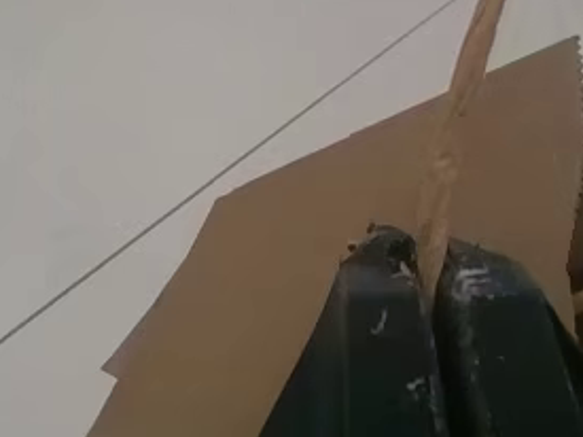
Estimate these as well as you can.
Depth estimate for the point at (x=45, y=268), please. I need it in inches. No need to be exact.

Roughly 12 in from the viewpoint.

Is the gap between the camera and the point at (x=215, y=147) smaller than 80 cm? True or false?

True

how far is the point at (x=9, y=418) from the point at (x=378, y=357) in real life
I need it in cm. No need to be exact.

About 23 cm, straight-line.

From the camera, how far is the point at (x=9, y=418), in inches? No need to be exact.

The camera is 11 in from the point at (x=9, y=418).

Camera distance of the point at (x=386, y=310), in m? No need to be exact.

That's 0.07 m.

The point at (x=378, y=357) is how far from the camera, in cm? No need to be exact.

Roughly 7 cm from the viewpoint.

